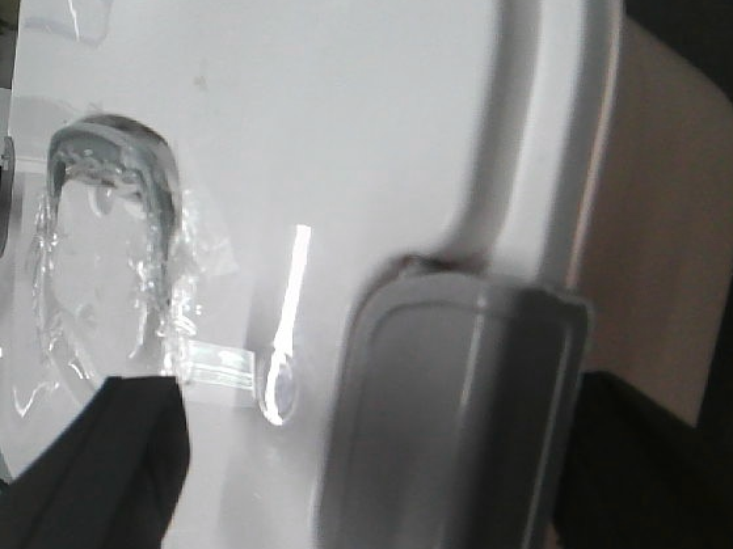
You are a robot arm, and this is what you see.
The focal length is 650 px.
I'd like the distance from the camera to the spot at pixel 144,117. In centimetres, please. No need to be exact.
22 centimetres

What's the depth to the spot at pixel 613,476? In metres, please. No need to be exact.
0.08 metres

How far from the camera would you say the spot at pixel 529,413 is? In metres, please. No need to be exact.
0.09 metres

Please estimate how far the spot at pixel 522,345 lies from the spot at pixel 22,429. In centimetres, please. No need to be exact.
25 centimetres

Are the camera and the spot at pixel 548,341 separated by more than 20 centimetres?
no

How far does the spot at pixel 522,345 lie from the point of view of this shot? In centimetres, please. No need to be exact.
10 centimetres

